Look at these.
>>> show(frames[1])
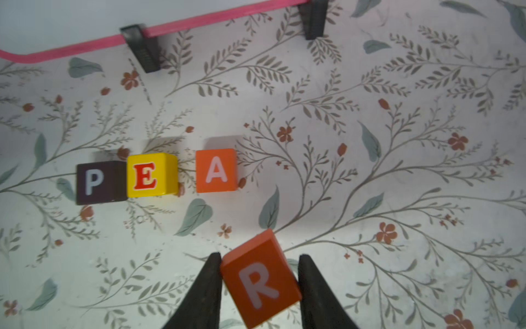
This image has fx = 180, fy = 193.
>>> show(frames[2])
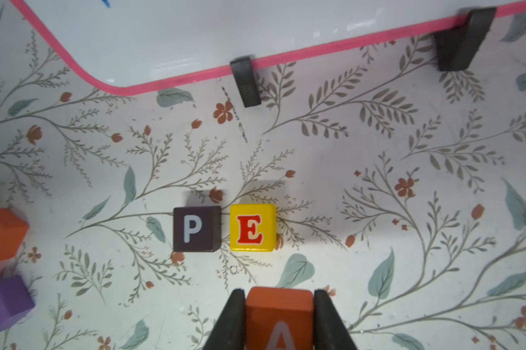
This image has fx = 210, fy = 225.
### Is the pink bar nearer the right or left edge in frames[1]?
Left.

